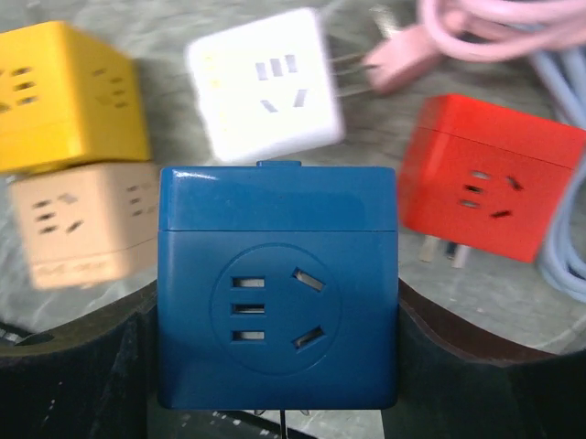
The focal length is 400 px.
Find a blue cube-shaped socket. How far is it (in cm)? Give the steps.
Location: (277, 230)
Endpoints: (277, 161), (277, 409)
Apparent size = 409 - 161 = 248 px
Actual size ≈ 5.8 cm
Distance = focal length × actual size / apparent size = 400 × 5.8 / 248 = 9.4 cm
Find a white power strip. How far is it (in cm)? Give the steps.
Location: (259, 64)
Endpoints: (198, 104), (332, 72)
Apparent size = √((332 - 198)² + (104 - 72)²) = 138 px
Actual size ≈ 5.8 cm
Distance = focal length × actual size / apparent size = 400 × 5.8 / 138 = 16.8 cm
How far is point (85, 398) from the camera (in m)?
0.062
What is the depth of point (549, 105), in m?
0.206
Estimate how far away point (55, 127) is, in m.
0.172
